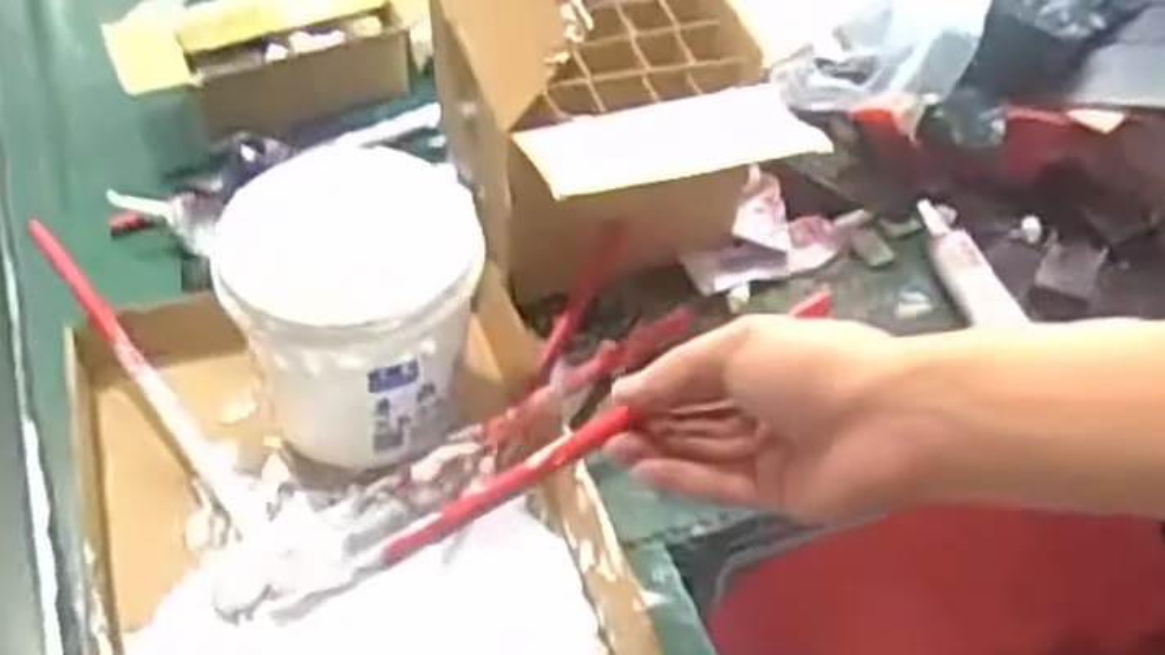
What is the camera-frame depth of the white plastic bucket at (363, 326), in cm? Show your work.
Opposite edges: (349, 147), (349, 469)
True size across the line of sight: about 16.2 cm
Size in the image = 469 - 147 = 322 px
Focal length: about 1230 px
Depth = focal length * true size / size in the image = 1230 * 16.2 / 322 = 61.9 cm
